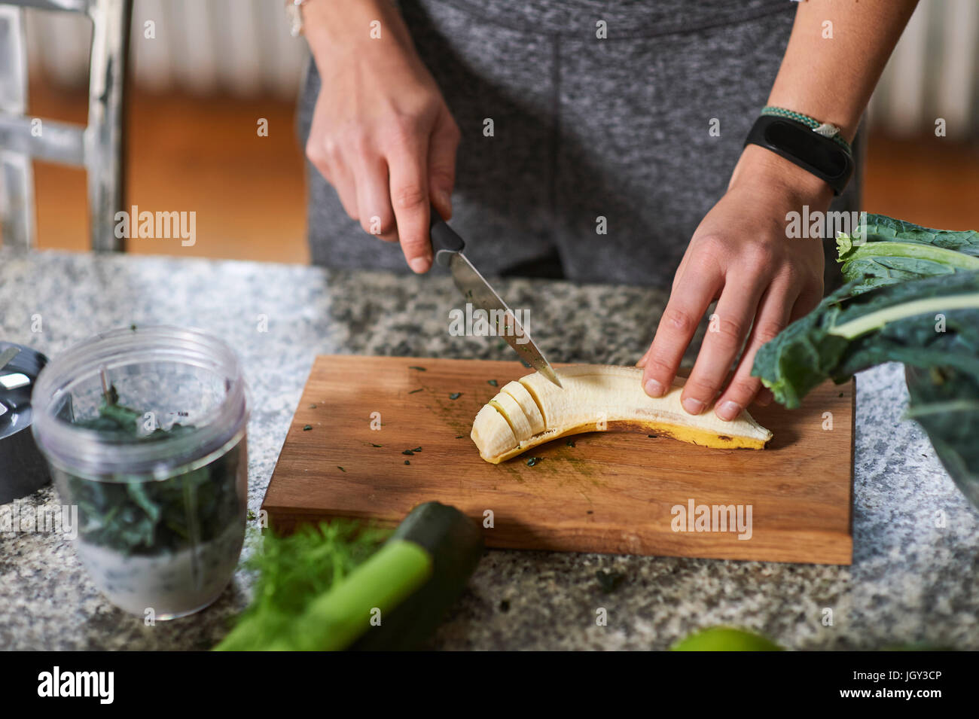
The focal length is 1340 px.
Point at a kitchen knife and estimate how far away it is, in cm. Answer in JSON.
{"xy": [486, 296], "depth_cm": 79.7}
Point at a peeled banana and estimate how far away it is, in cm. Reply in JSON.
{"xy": [599, 412], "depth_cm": 76.3}
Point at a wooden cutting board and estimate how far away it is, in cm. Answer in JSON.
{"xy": [566, 477], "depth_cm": 74.0}
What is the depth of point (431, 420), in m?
0.789
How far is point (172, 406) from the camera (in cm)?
74.6
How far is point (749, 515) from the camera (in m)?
0.710
